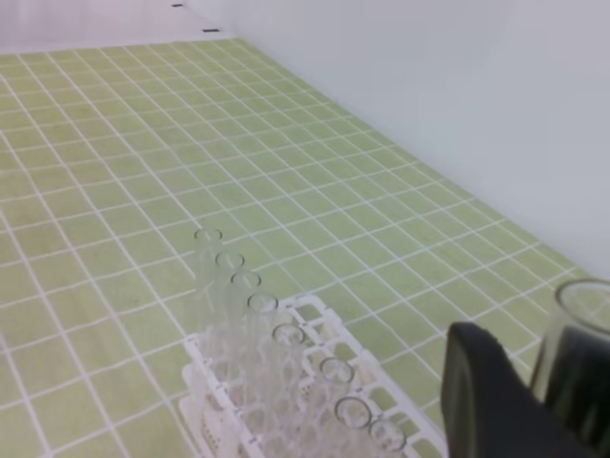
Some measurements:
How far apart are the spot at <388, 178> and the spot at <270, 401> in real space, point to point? around 45.8 centimeters
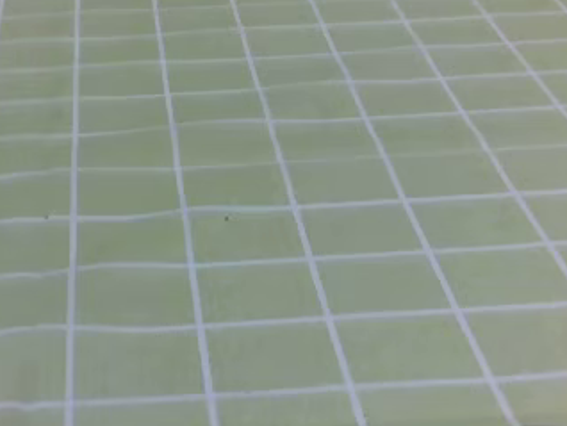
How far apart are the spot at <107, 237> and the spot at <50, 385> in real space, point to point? around 9.6 centimeters
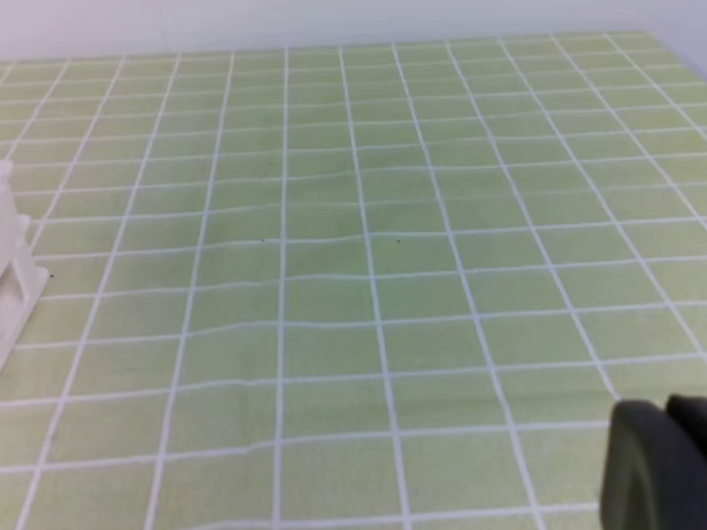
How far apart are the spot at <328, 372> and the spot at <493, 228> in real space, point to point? around 15.5 centimeters
